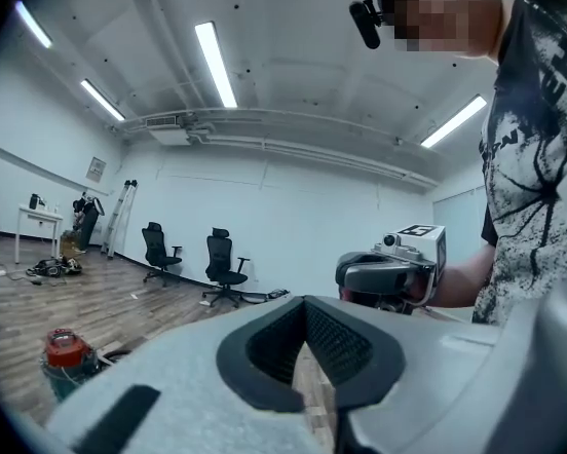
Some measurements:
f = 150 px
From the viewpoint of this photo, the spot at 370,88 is 1.81 meters away.
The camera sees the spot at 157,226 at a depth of 2.78 meters.
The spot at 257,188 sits 2.99 meters from the camera.
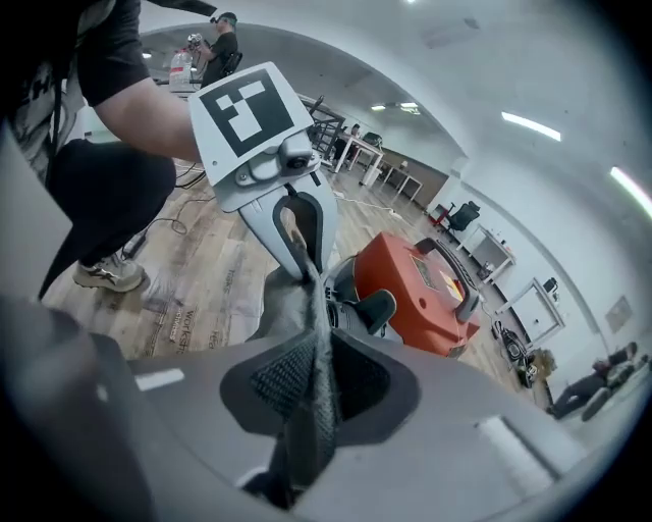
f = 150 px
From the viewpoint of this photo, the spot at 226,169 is 0.10 meters away.
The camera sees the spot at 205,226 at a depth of 0.63 meters.
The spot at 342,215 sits 1.34 meters from the camera.
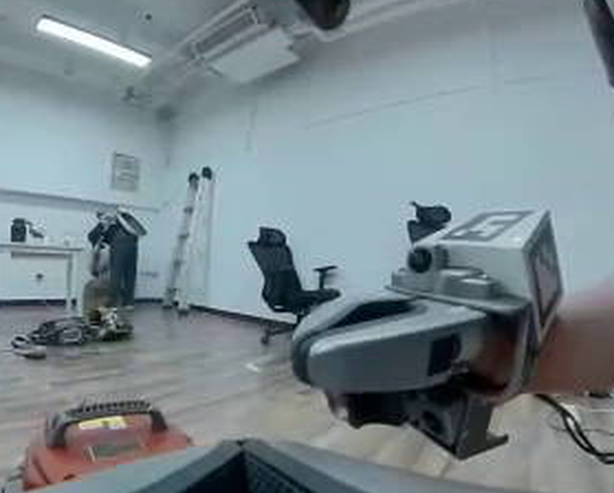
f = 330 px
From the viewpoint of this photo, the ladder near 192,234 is 4.14 meters away.
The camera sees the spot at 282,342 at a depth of 2.84 meters.
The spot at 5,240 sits 3.07 meters from the camera.
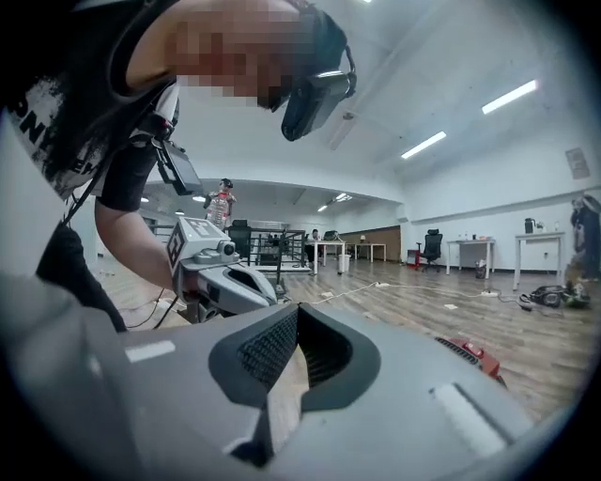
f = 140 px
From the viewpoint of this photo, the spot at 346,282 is 2.37 meters away.
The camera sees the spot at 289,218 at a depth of 5.58 meters.
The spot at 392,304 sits 1.33 meters from the camera.
